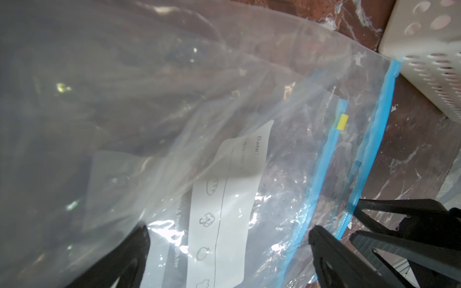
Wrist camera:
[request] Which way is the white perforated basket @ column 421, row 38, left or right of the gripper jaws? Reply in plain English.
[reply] Measured against the claw, the white perforated basket @ column 421, row 38 lies right.
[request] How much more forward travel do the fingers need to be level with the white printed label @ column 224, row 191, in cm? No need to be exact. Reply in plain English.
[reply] Looking down the gripper's axis, the fingertips are behind the white printed label @ column 224, row 191 by 3 cm.
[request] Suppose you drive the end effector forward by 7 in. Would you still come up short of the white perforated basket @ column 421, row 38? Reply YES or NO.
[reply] NO
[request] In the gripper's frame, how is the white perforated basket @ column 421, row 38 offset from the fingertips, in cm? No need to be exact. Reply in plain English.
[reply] The fingertips will meet the white perforated basket @ column 421, row 38 after a gripper-frame move of 15 cm to the right, 10 cm up and 9 cm forward.
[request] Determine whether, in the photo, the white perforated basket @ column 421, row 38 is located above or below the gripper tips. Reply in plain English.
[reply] The white perforated basket @ column 421, row 38 appears above the gripper tips in the photo.
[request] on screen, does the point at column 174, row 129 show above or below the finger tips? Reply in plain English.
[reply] In the image, the point at column 174, row 129 is above the finger tips.
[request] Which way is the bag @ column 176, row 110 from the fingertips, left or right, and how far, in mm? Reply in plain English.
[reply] Measured sideways from the fingers, the position of the bag @ column 176, row 110 is 30 mm to the left.
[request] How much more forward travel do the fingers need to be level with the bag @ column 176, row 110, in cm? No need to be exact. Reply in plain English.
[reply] The approach depth from the fingertips to the bag @ column 176, row 110 is about 3 cm.
